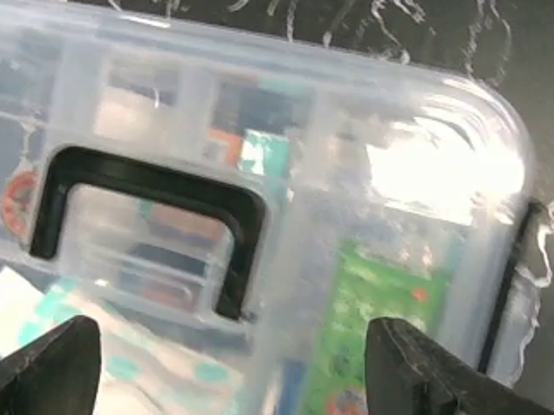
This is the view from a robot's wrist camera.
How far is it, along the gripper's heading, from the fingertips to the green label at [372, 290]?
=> about 36 millimeters
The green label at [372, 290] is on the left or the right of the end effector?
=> right
